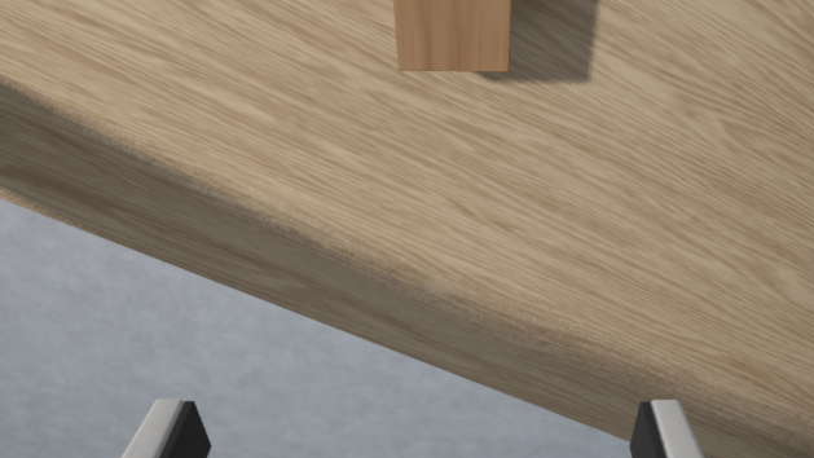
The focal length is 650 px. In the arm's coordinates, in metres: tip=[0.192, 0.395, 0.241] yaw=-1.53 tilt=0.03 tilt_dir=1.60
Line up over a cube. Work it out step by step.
Cube: at (452, 8)
Where the gripper would land: (464, 46)
Gap right in the image ≈ -0.006 m
Gap up in the image ≈ 0.016 m
Image right, in the arm's axes = (cos(yaw), sin(yaw)) = (cos(-1.53), sin(-1.53)) = (0.041, -0.999)
Image up, in the arm's axes = (-sin(yaw), cos(yaw)) = (0.999, 0.041)
Move = gap right × image right + gap up × image up = -0.006 × (0.041, -0.999) + 0.016 × (0.999, 0.041) = (0.016, 0.007) m
Goal = tip + move = (0.192, 0.395) + (0.016, 0.007) = (0.208, 0.402) m
Distance to move = √(0.016² + 0.007²) = 0.017 m
Lined up already (within 0.02 m)? 0.017 < 0.02, so yes
